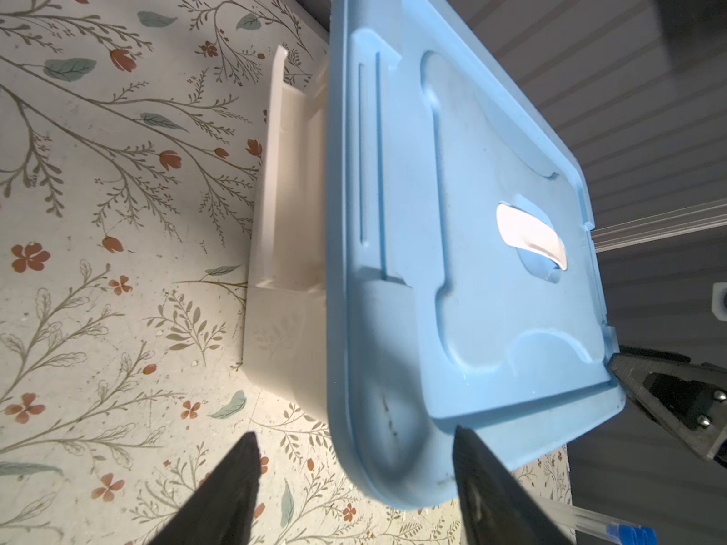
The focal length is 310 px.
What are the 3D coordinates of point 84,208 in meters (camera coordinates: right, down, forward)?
(-0.182, -0.039, 0.196)

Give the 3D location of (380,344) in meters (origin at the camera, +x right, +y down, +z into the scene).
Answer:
(0.006, 0.022, 0.102)

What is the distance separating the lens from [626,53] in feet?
1.284

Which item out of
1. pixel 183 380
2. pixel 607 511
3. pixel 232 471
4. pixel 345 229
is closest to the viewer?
pixel 232 471

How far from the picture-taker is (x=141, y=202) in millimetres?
218

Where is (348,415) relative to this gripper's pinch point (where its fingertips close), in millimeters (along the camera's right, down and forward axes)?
(-2, -10, 0)

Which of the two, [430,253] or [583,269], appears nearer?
[430,253]

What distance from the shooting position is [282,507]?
24.4cm

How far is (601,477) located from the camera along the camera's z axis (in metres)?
0.618

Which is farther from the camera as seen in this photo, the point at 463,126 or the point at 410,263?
the point at 463,126

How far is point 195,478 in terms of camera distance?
0.688ft

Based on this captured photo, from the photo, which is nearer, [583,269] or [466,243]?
[466,243]

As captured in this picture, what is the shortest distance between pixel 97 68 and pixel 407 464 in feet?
1.002

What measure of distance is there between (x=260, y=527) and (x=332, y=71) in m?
0.287

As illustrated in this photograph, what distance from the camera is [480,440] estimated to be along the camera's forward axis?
0.285 feet

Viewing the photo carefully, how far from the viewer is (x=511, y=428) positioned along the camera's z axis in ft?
0.486

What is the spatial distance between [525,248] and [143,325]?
0.263 m

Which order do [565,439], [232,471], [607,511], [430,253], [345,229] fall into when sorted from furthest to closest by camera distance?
[607,511]
[565,439]
[430,253]
[345,229]
[232,471]

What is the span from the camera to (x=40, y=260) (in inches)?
7.01

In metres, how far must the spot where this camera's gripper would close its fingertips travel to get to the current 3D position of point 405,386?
0.025

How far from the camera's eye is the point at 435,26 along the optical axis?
7.19 inches

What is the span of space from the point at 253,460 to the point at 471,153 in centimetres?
17.8

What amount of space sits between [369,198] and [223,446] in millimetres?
211

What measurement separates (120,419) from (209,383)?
0.053 m

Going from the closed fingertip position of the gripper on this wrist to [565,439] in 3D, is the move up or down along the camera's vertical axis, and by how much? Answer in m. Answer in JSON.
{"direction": "down", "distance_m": 0.041}

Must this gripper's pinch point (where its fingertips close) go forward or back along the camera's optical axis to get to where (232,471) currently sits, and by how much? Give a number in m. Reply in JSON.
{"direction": "back", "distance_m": 0.019}

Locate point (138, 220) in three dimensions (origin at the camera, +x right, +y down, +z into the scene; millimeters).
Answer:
(-160, -34, 215)
